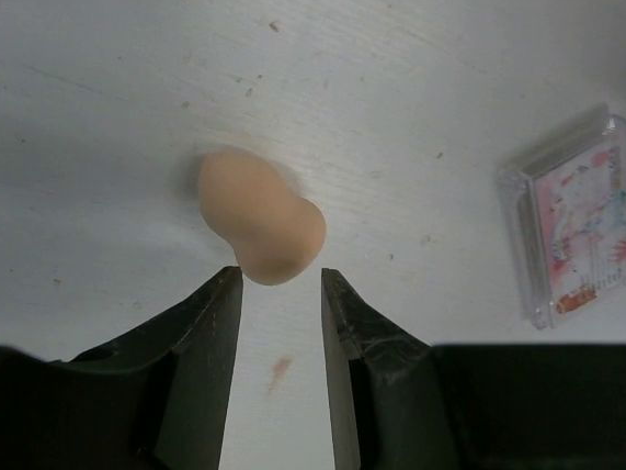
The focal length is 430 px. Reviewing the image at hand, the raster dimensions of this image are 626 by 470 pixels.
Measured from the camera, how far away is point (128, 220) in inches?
6.78

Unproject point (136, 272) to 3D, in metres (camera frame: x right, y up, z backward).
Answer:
(-0.077, -0.016, -0.185)

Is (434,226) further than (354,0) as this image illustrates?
Yes

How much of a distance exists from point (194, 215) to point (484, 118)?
0.448ft

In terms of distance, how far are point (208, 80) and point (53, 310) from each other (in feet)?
0.39

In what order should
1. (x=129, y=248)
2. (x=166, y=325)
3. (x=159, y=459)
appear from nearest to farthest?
(x=159, y=459)
(x=166, y=325)
(x=129, y=248)

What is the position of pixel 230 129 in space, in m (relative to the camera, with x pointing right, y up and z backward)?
(-0.032, 0.041, -0.167)

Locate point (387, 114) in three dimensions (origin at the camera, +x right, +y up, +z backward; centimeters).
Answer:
(3.2, 5.1, -18.3)

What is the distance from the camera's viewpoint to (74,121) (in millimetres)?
149

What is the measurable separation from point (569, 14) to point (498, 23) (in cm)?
3.5

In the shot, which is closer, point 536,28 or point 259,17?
point 259,17

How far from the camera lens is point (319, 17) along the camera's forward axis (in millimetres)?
156

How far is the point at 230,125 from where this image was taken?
16.6 cm

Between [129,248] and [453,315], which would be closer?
[129,248]

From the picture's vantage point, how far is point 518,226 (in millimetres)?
232

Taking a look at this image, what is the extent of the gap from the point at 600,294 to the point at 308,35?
23.2 cm

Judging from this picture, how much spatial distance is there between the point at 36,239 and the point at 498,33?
20.6cm

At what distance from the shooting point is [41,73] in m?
0.14

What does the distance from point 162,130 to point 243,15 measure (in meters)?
0.05

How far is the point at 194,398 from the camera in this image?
89 mm

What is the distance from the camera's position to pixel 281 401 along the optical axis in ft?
0.82

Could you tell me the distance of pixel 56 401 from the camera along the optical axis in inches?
1.77

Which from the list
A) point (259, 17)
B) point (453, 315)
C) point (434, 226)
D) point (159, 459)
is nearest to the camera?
point (159, 459)
